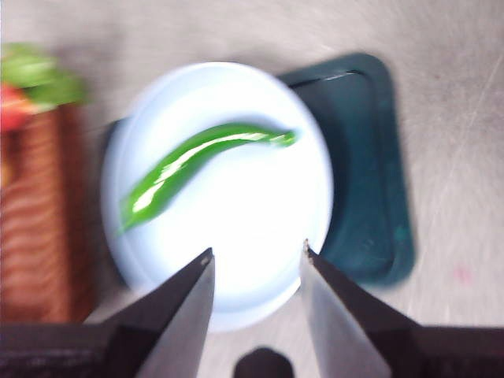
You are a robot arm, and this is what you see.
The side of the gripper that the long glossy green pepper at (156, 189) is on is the left.
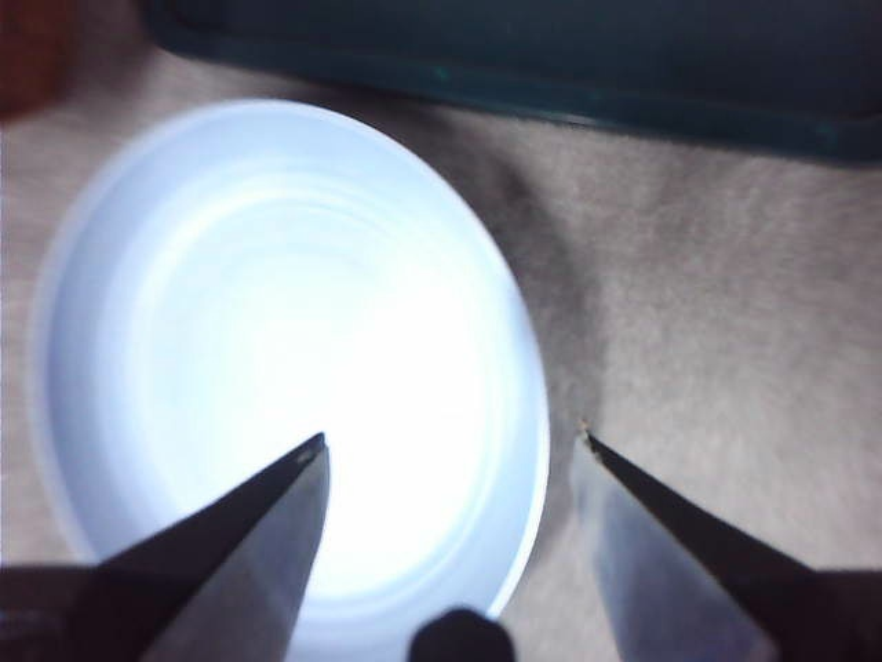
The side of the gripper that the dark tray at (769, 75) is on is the right.
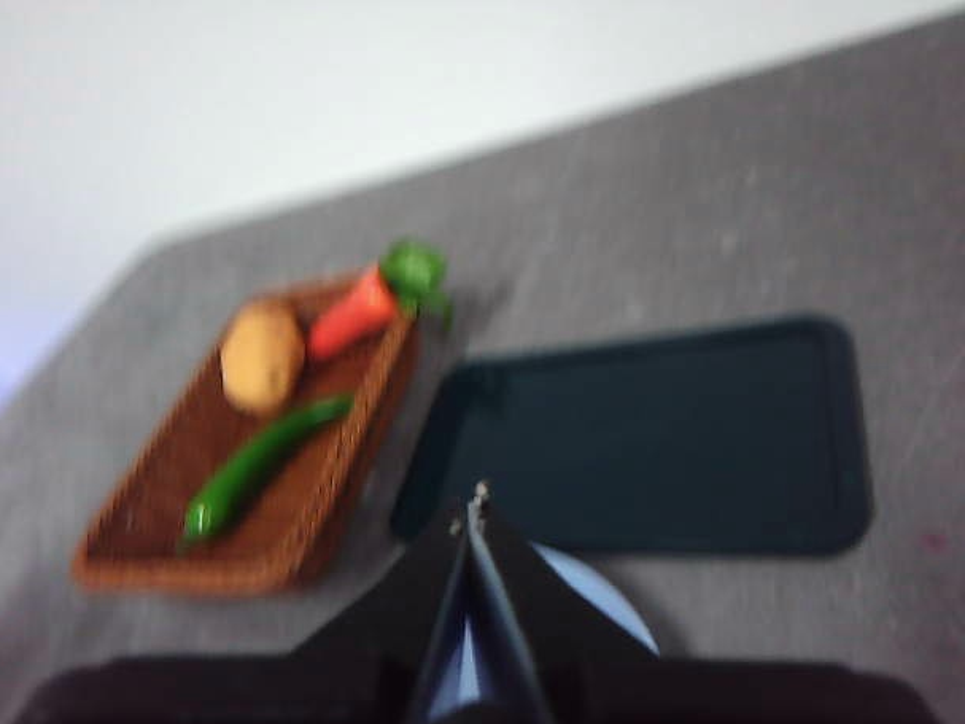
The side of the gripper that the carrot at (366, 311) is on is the left.
